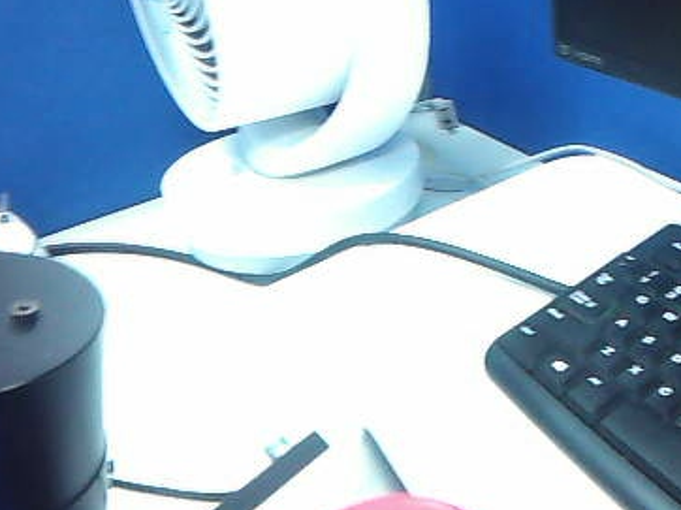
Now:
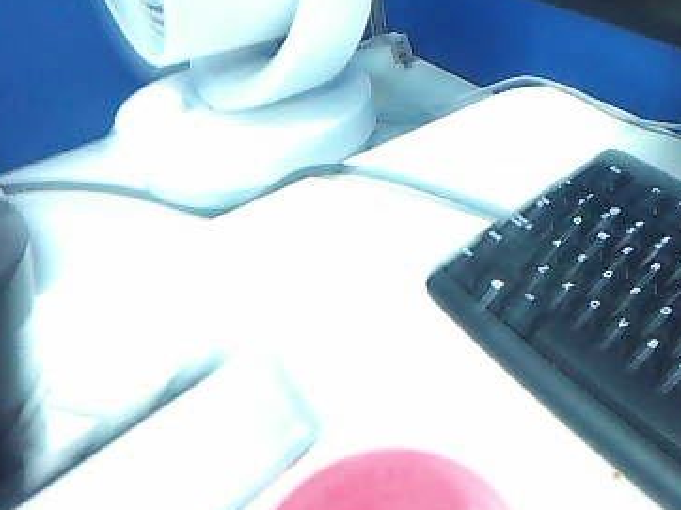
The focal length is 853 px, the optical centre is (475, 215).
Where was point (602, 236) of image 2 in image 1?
[670, 317]
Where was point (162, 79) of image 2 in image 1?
[210, 143]
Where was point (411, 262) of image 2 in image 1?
[466, 337]
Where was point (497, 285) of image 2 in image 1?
[559, 366]
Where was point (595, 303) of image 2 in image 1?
[666, 391]
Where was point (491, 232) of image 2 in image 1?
[551, 309]
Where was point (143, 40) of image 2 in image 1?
[194, 105]
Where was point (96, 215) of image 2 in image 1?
[141, 280]
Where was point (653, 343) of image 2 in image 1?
out of view
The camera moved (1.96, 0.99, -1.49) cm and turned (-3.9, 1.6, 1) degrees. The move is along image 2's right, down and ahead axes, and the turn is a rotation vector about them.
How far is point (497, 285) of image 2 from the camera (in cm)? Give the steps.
Same point in image 1: (559, 366)
Lens distortion: small
Without the rotation = (559, 366) rotated by (3.9, -1.6, -1) degrees = (536, 305)
Parallax in x = 536 − 497 = 39 px
Pixels from centre = 536 − 475 = 61 px
Depth = (focal length × move right − pixels from centre × move ahead) / parallax = (853 × 1.96 − 61 × (-1.49)) / 39 = (1671.88 − (-90.89)) / 39 = 1762.77 / 39 = 45.2 cm
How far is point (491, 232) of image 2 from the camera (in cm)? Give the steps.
Same point in image 1: (551, 309)
Lens distortion: small
Without the rotation = (551, 309) rotated by (3.9, -1.6, -1) degrees = (528, 249)
Parallax in x = 528 − 491 = 37 px
Pixels from centre = 528 − 475 = 53 px
Depth = (focal length × move right − pixels from centre × move ahead) / parallax = (853 × 1.96 − 53 × (-1.49)) / 37 = (1671.88 − (-78.97)) / 37 = 1750.85 / 37 = 47.3 cm
